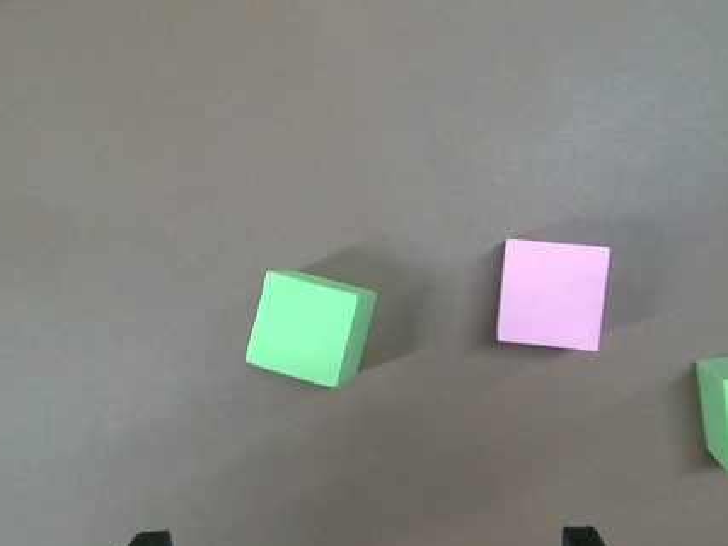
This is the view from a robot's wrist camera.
1. Point (x=420, y=65) is less than 80 cm from camera, true? Write 1 for yes and 0 for no.
1
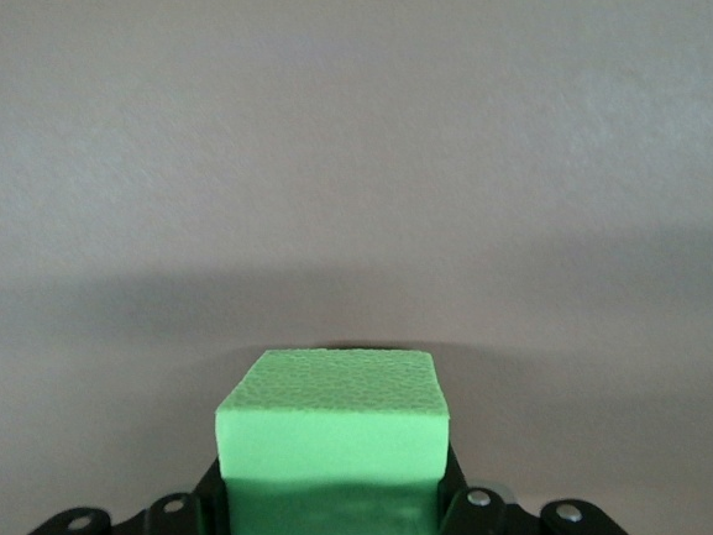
2. Point (x=101, y=302) is less than 48 cm from camera, true? Write 1 for yes and 0 for no.
1
